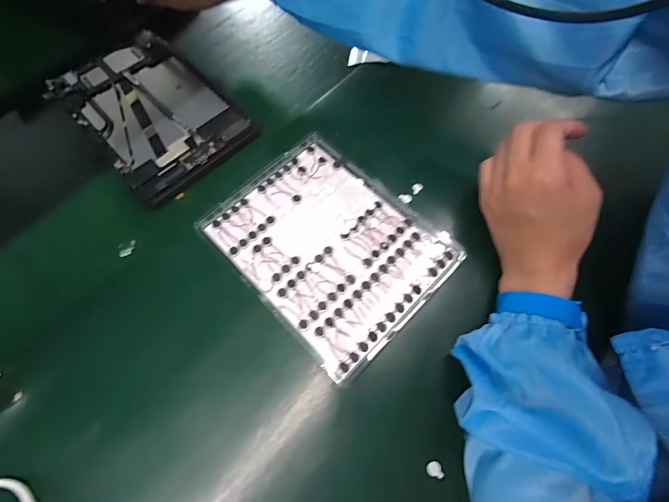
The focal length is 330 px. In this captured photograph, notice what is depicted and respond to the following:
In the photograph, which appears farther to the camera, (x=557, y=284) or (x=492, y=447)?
(x=557, y=284)

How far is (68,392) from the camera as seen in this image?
0.285 m

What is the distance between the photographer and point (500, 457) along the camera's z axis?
215mm

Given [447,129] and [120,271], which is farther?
[447,129]

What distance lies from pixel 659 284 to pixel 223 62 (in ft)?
1.682

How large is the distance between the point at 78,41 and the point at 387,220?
469 mm

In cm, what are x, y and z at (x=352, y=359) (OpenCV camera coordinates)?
(1.5, 9.2, 27.9)

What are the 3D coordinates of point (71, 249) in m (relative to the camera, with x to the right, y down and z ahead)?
(-0.269, -0.002, 0.335)

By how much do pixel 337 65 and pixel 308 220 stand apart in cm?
24.5

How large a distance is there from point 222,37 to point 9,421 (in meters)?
0.487

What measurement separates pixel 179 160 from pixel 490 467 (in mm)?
395

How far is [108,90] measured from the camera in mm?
410

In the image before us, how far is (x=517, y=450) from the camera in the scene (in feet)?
0.688

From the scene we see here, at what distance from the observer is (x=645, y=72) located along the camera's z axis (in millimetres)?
255

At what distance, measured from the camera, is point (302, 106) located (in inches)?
16.17

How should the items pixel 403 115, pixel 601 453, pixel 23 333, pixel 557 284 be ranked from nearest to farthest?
1. pixel 601 453
2. pixel 557 284
3. pixel 23 333
4. pixel 403 115

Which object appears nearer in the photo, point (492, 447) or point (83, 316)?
point (492, 447)

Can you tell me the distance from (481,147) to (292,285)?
11.47 inches

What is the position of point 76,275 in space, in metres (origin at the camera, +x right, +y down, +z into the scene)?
(-0.254, 0.024, 0.322)

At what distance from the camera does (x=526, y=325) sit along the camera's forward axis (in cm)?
24.2

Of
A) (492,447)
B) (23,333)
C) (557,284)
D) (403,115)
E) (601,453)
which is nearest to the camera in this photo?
(601,453)

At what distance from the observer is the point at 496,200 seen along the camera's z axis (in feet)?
0.910

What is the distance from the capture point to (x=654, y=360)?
0.673 feet
